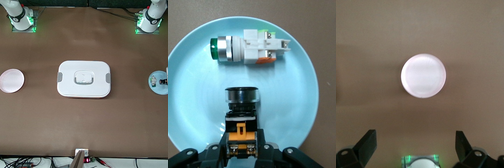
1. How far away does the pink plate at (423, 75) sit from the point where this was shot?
around 0.576 metres
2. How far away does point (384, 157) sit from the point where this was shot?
around 0.699 metres
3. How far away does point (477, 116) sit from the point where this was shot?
around 0.642 metres
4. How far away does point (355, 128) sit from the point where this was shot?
around 0.646 metres
